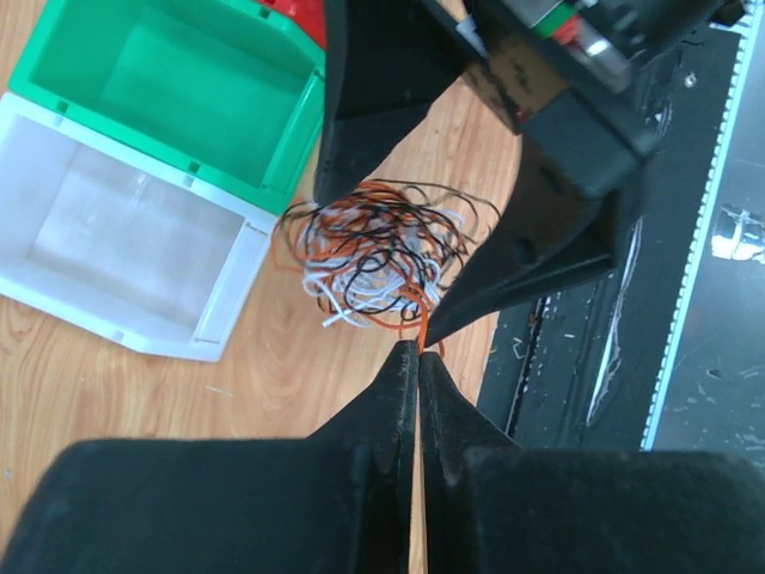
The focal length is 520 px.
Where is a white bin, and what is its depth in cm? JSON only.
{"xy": [89, 230], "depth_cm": 40.3}
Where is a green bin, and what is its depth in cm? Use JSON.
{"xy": [188, 77], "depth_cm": 40.7}
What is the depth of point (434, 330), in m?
0.19
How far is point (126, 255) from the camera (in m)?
0.41
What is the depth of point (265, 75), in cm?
41.2
